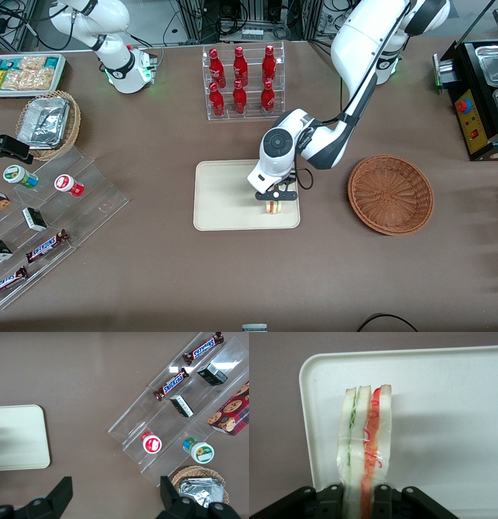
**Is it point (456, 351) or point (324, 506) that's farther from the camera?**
point (456, 351)

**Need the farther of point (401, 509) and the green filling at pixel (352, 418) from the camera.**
the green filling at pixel (352, 418)

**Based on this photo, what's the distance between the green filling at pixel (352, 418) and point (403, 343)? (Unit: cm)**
14.3 centimeters

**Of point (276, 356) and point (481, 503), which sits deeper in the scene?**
point (481, 503)

